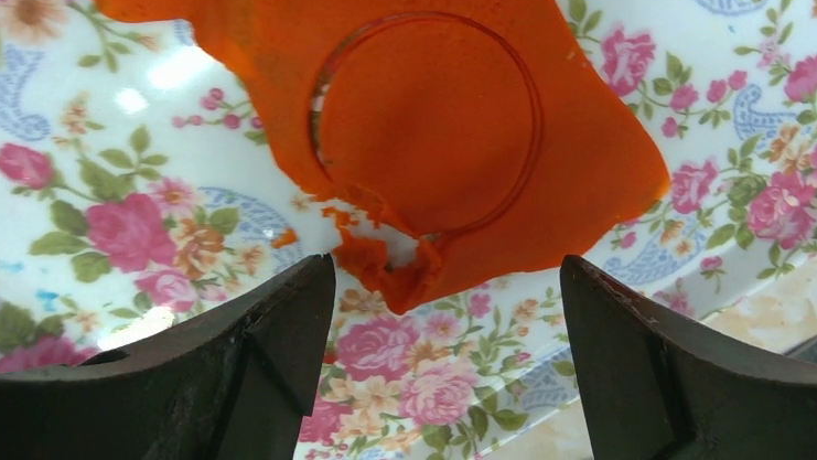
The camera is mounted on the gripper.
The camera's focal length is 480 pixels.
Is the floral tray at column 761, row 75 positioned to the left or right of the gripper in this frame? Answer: Right.
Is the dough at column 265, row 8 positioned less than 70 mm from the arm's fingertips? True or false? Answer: False.
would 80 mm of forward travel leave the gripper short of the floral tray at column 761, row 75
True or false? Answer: False.
